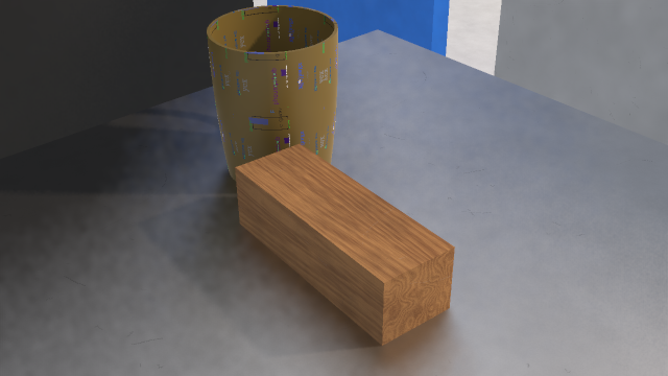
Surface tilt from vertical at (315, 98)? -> 2 degrees.
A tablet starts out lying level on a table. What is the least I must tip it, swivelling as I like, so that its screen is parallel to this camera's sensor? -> 58 degrees.
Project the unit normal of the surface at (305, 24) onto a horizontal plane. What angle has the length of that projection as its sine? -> 90 degrees.
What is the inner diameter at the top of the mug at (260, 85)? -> 0.09 m.
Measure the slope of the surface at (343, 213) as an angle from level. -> 0 degrees.
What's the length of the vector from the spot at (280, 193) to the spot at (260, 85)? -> 0.08 m.
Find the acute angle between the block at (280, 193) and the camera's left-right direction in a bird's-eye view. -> 53 degrees.
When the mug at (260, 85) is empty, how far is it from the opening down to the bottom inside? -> 0.11 m.
